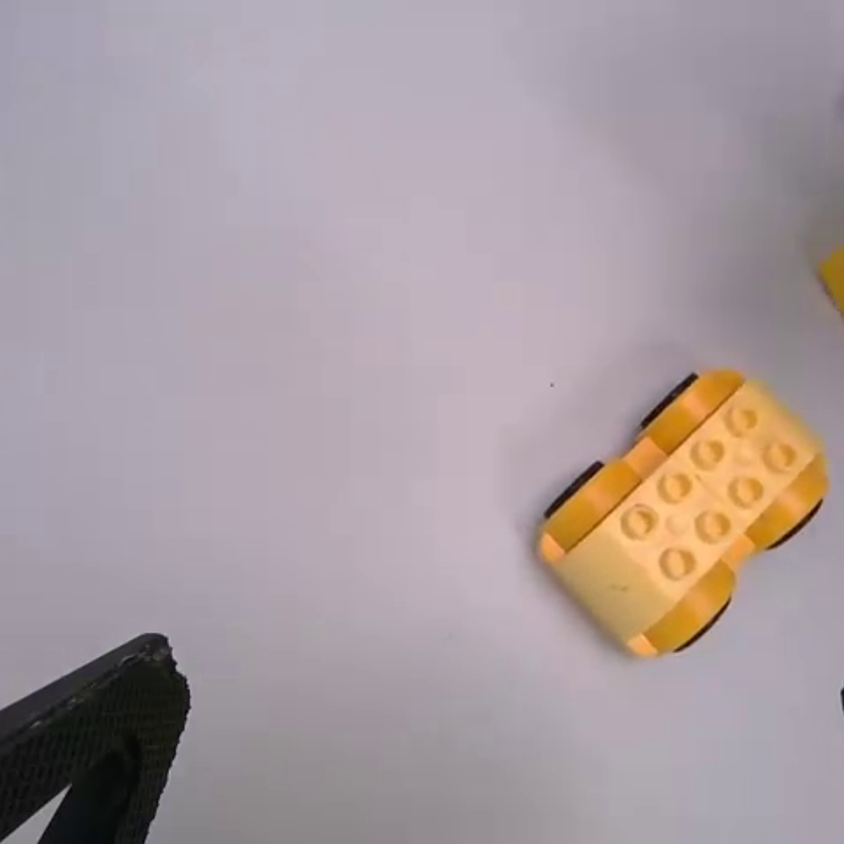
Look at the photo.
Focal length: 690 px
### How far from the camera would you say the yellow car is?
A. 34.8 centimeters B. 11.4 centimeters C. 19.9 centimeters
C

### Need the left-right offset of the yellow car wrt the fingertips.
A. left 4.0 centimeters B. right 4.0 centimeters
B

